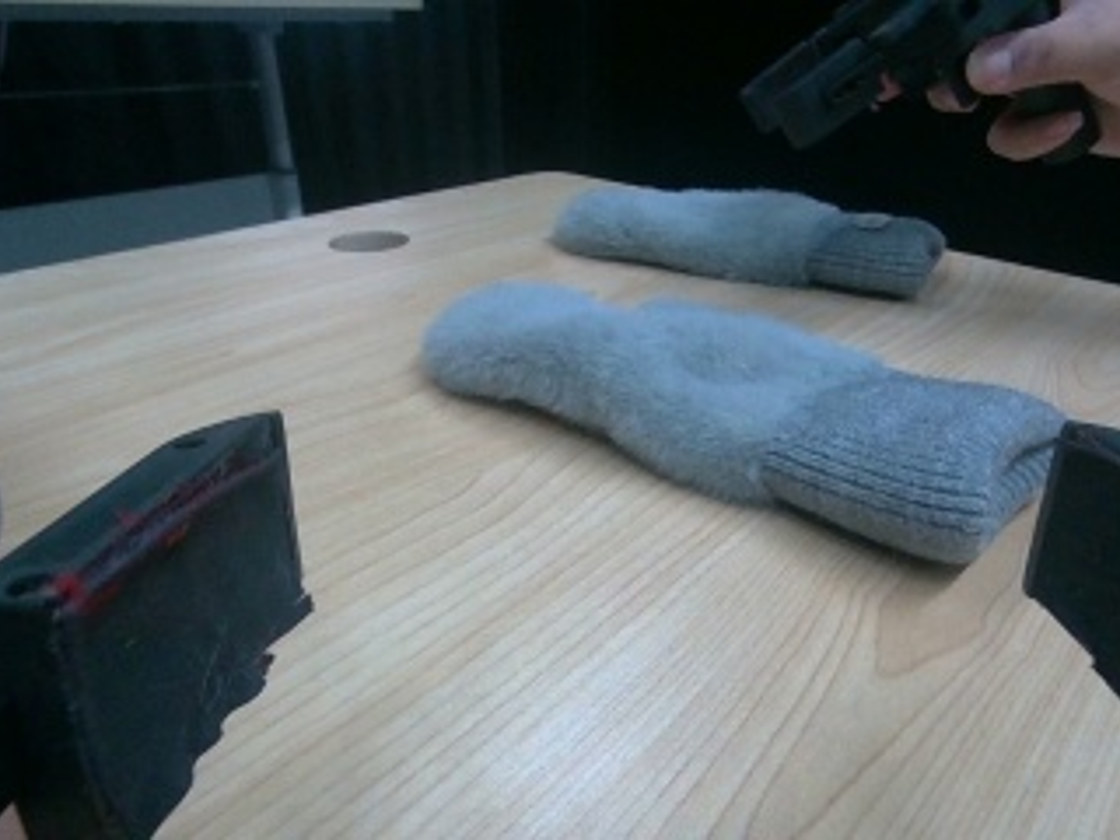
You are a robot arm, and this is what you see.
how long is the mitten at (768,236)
21.1 centimeters.
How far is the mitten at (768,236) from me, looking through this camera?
41.2 centimeters.
